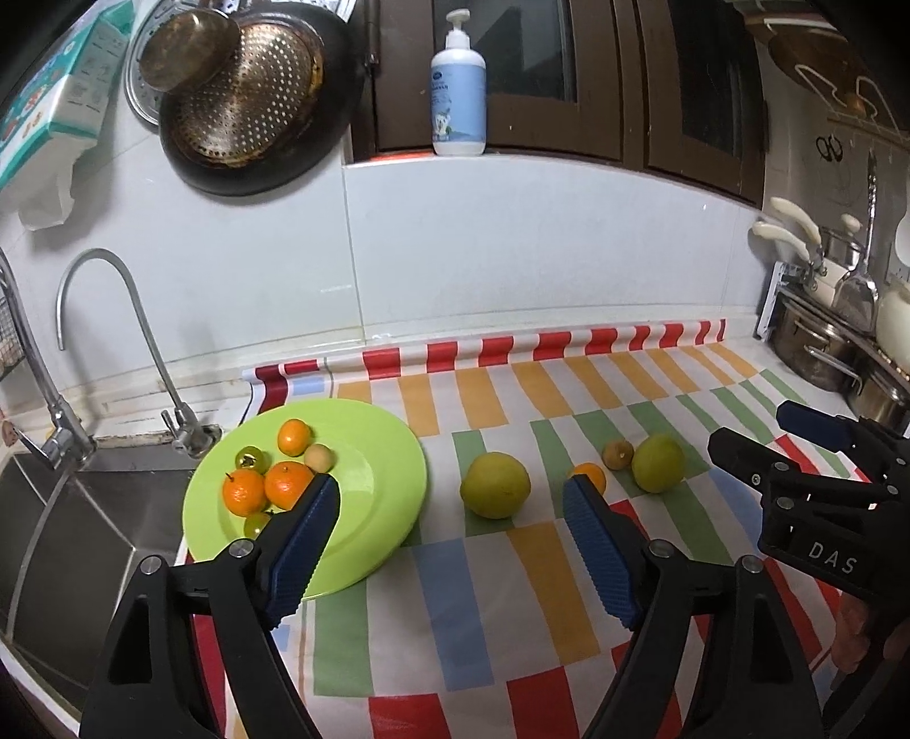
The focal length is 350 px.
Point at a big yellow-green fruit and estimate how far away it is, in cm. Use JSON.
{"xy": [497, 483], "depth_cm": 23.2}
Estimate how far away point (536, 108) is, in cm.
33.2
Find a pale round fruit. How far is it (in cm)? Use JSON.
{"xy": [317, 457], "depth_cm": 27.4}
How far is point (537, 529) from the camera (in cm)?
23.8
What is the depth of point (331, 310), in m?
0.38
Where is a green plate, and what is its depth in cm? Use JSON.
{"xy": [380, 468], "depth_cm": 28.3}
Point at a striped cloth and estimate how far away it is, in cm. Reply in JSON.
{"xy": [482, 632], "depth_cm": 17.6}
